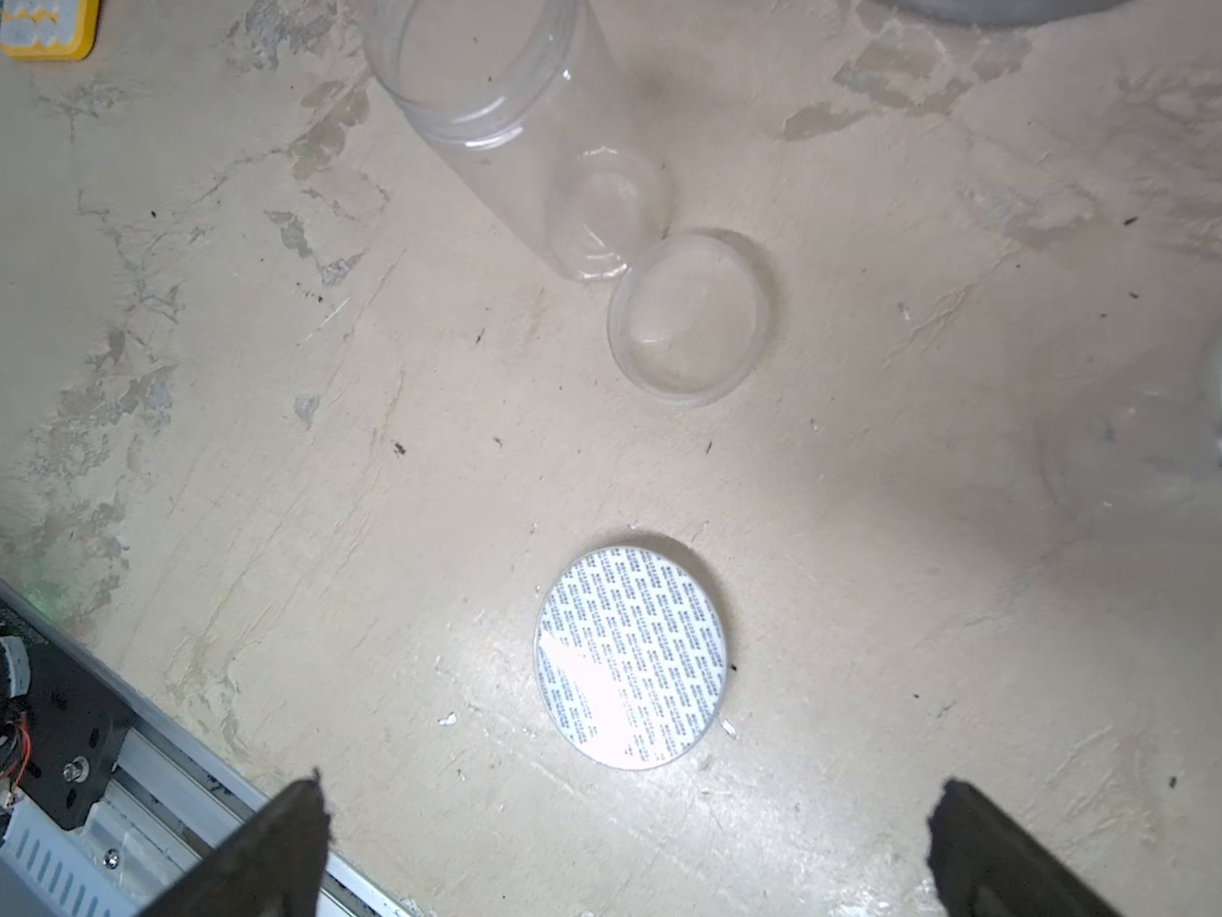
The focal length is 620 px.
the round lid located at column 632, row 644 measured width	0.081 meters
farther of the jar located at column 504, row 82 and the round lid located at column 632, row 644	The round lid
